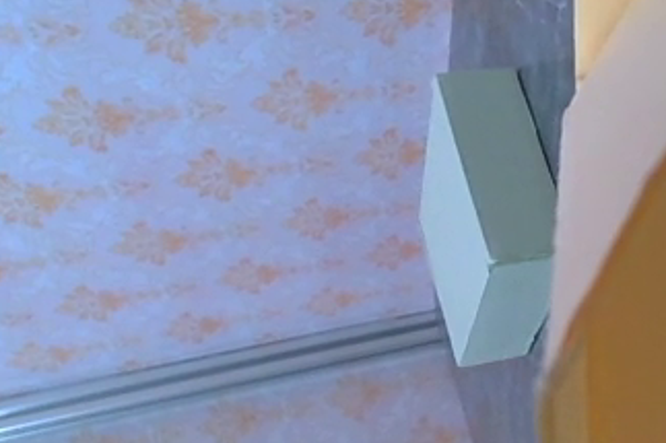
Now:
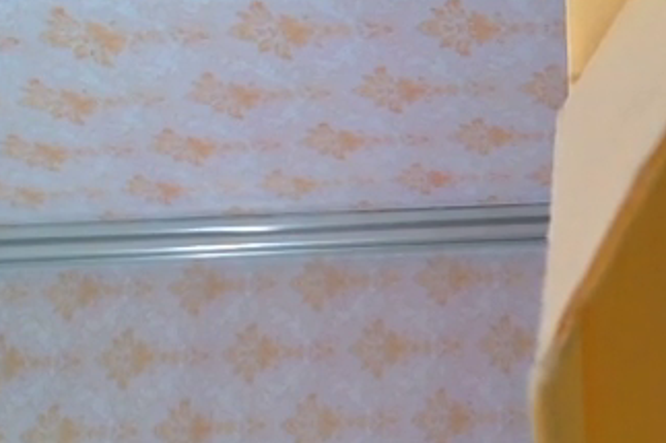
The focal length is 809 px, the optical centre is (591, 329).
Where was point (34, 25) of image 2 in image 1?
out of view
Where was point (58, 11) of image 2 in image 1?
out of view
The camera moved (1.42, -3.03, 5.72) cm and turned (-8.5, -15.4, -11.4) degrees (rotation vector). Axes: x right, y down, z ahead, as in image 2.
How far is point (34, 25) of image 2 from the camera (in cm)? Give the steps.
In image 1: out of view, so can't triangulate
Depth ≈ 51.3 cm
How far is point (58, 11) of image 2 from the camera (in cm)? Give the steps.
In image 1: out of view, so can't triangulate
Depth ≈ 50.2 cm
